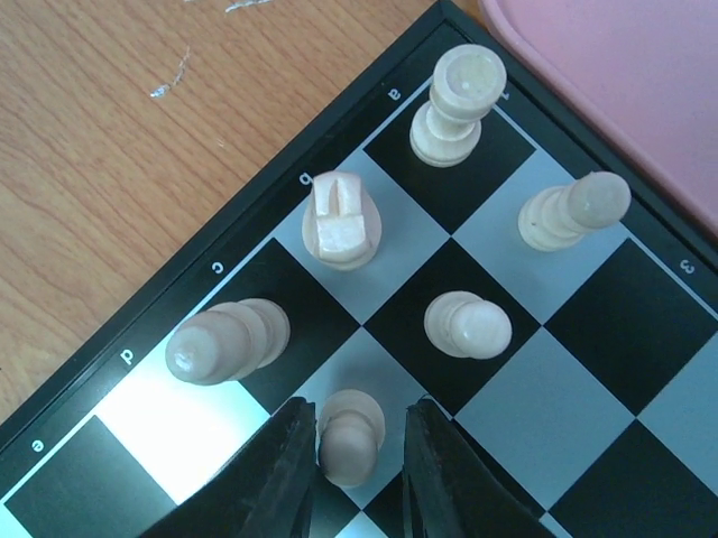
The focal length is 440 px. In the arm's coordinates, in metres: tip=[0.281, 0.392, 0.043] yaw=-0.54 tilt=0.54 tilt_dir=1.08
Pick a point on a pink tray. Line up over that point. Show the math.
Pink tray: pixel (632, 62)
Where the gripper would land: (364, 423)
Offset right in the image: about 0.077 m
Offset up in the image: about 0.097 m
Image right, in the arm's axes = (cos(yaw), sin(yaw)) = (cos(-0.54), sin(-0.54)) = (0.858, -0.514)
Image up, in the arm's axes = (-sin(yaw), cos(yaw)) = (0.514, 0.858)
Move = offset right * image right + offset up * image up = 0.077 * (0.858, -0.514) + 0.097 * (0.514, 0.858) = (0.116, 0.044) m
New position = tip + move = (0.281, 0.392) + (0.116, 0.044) = (0.397, 0.436) m
Distance to move = sqrt(0.116^2 + 0.044^2) = 0.124 m
Already lined up (within 0.02 m)? 0.124 >= 0.02, so no
